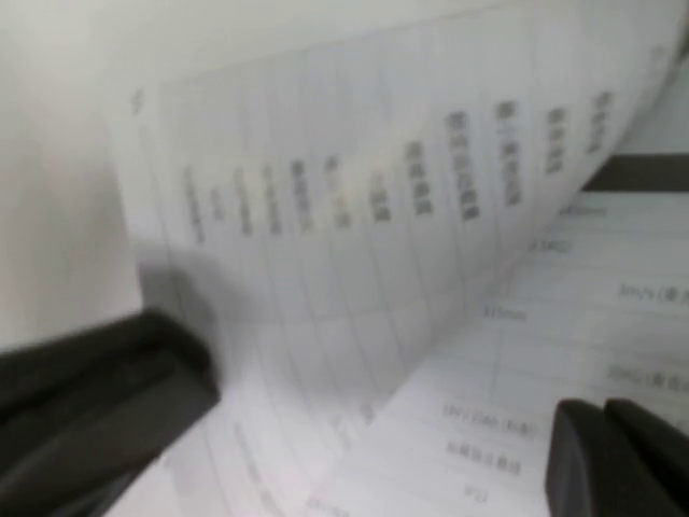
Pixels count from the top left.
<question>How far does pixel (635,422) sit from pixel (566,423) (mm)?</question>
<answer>11</answer>
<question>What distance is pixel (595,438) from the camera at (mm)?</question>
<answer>99</answer>
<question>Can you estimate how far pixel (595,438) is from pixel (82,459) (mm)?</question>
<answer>83</answer>
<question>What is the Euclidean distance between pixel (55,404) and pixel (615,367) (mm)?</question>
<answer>101</answer>
